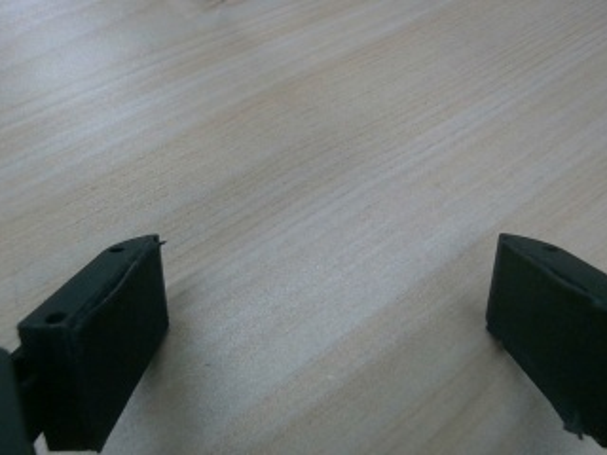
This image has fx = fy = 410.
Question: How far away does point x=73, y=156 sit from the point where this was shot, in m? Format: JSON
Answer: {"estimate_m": 0.130}

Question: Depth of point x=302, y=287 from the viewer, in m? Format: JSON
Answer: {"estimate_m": 0.113}

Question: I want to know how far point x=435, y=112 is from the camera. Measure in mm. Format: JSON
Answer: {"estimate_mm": 147}

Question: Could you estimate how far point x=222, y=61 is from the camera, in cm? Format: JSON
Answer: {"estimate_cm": 15.5}

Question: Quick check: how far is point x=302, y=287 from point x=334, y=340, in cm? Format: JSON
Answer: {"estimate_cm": 1.7}

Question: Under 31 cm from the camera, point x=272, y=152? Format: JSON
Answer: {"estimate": true}

